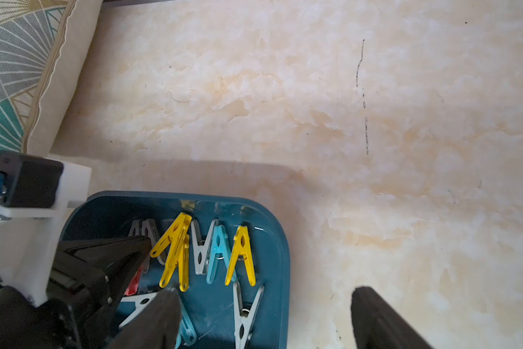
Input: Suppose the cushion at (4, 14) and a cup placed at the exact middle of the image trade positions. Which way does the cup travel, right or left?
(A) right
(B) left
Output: B
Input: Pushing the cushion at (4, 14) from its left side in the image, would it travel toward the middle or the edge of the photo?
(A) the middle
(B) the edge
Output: A
